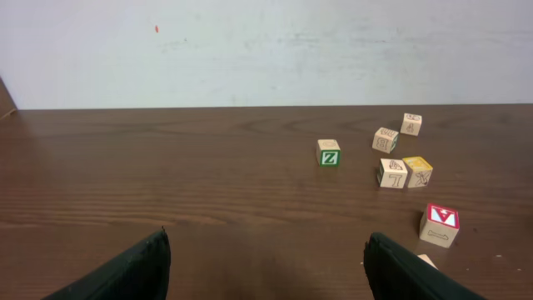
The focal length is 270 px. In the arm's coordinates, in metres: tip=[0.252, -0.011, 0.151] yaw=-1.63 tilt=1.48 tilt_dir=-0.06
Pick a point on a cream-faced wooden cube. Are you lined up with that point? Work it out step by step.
Cream-faced wooden cube: pixel (439, 222)
Going straight down, the gripper lands: below the image
Error right in the image ~ 0.178 m
Error up in the image ~ 0.137 m
Image right, in the arm's axes = (cos(yaw), sin(yaw)) = (cos(-1.63), sin(-1.63)) = (-0.059, -0.998)
Image up, in the arm's axes = (-sin(yaw), cos(yaw)) = (0.998, -0.059)
Move = error right * image right + error up * image up = 0.178 * (-0.059, -0.998) + 0.137 * (0.998, -0.059) = (0.126, -0.186) m
New position = tip + move = (0.252, -0.011) + (0.126, -0.186) = (0.378, -0.197) m
Distance to move = sqrt(0.126**2 + (-0.186)**2) = 0.225 m
Lined up (within 0.02 m)? 0.225 >= 0.02, so no
